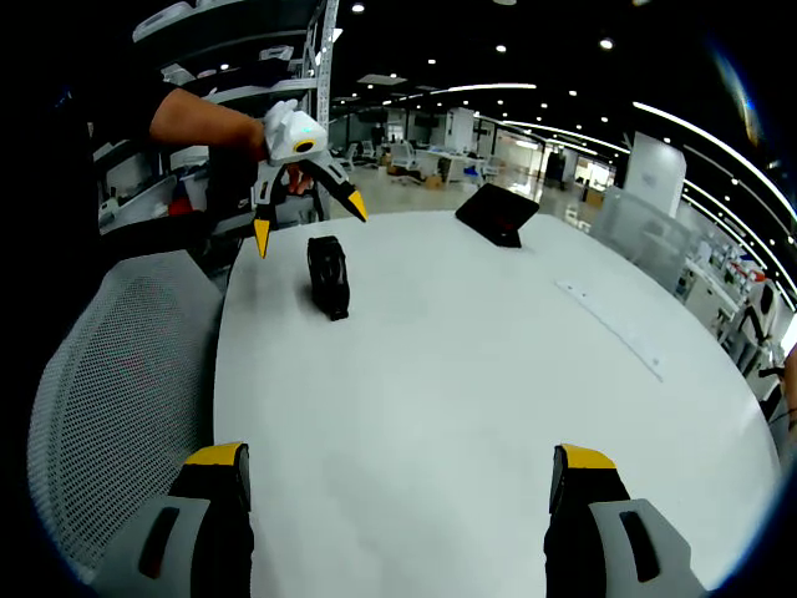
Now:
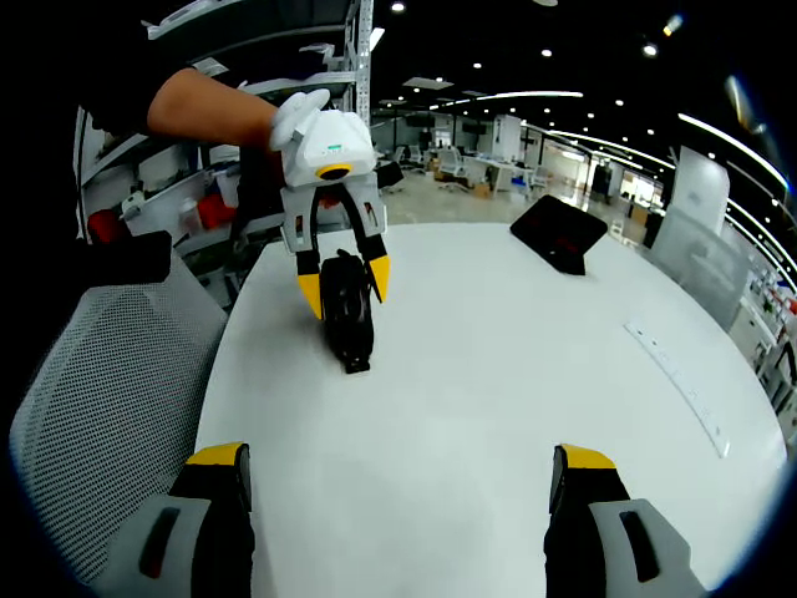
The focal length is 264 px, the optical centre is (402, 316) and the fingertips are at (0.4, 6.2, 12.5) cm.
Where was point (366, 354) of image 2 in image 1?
[344, 305]
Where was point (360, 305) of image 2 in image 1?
[339, 269]
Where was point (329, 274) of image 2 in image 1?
[316, 246]
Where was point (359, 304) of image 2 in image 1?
[338, 268]
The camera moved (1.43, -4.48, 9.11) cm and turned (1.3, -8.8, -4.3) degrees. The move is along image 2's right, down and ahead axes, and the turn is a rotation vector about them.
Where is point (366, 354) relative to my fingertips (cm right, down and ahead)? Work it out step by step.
Match in image 1: (344, 305)
Lens distortion: small
Without the rotation = (344, 305) rotated by (-1.3, 8.8, 4.3) degrees = (386, 308)
Shift in y = 308 − 354 = -46 px
Pixels from centre = 308 − 316 = -8 px
Depth = (focal length × move down − pixels from centre × move ahead) ÷ shift = (264 × (-4.48) − (-8) × 9.11) ÷ (-46) = (-1182.72 − (-72.88)) ÷ (-46) = -1109.84 ÷ (-46) = 24.1 cm
Right of the camera = (x − centre x) × depth ÷ focal length = (366 − 402) × 24.1 ÷ 264 = -3.3 cm
Down from the camera = (y − centre y) × depth ÷ focal length = (354 − 316) × 24.1 ÷ 264 = 3.5 cm
From the fingertips = (right, down, depth) − fingertips = (-3.3, 3.5, 24.1) − (0.4, 6.2, 12.5) = (-3.7, -2.7, 11.6) cm
Is that point where the fingertips would close? no
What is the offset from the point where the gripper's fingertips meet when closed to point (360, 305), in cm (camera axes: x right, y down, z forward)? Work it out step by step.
Match in image 1: (339, 269)
Lens distortion: too large to triangulate
Depth by eye ≈ 23.6 cm
Right of the camera = (x − centre x) × depth ÷ focal length = (360 − 402) × 23.6 ÷ 264 = -3.8 cm
Down from the camera = (y − centre y) × depth ÷ focal length = (305 − 316) × 23.6 ÷ 264 = -1.0 cm
From the fingertips = (right, down, depth) − fingertips = (-3.8, -1.0, 23.6) − (0.4, 6.2, 12.5) = (-4.2, -7.2, 11.1) cm
Is that point where the fingertips would close? no
